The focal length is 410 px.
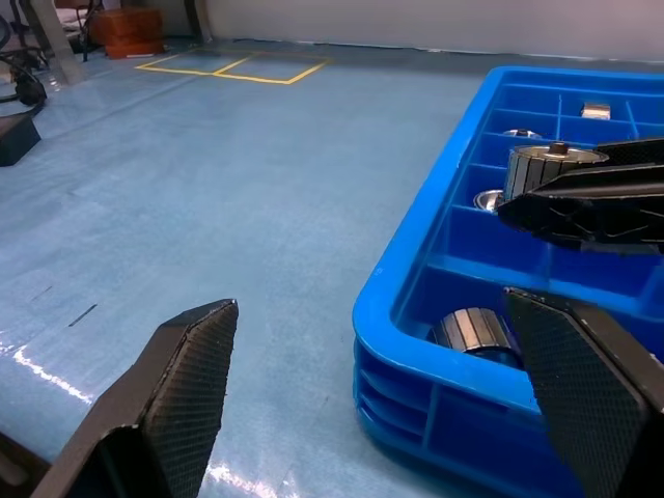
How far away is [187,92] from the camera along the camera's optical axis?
538mm

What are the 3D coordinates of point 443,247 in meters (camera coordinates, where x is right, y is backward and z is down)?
(0.063, -0.235, -0.002)

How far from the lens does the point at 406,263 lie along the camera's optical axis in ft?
0.53

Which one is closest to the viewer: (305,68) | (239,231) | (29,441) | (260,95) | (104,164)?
(29,441)

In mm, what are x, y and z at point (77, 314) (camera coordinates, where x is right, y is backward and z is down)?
(-144, -230, 36)

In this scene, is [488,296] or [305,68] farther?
[305,68]

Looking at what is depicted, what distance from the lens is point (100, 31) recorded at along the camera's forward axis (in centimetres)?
78.1

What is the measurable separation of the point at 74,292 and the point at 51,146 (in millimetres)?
253

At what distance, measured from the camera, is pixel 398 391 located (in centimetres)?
13.8

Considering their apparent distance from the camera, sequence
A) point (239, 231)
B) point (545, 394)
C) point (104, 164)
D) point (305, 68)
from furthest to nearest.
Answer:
point (305, 68) → point (104, 164) → point (239, 231) → point (545, 394)

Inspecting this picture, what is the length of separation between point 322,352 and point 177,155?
0.898 ft

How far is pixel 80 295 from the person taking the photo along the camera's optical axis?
242 millimetres

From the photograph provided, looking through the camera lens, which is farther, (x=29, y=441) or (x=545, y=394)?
(x=29, y=441)

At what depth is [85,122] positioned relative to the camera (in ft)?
1.53

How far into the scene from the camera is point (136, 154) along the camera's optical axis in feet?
1.29

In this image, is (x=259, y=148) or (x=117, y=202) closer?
(x=117, y=202)

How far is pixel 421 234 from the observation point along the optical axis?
17.6cm

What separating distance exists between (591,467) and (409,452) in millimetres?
101

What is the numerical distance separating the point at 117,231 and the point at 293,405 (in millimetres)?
194

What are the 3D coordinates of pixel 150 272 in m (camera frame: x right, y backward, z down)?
(-0.114, -0.256, 0.014)

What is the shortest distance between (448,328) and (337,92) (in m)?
0.43

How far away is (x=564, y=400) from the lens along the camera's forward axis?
0.257 feet

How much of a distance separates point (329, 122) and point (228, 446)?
353 millimetres
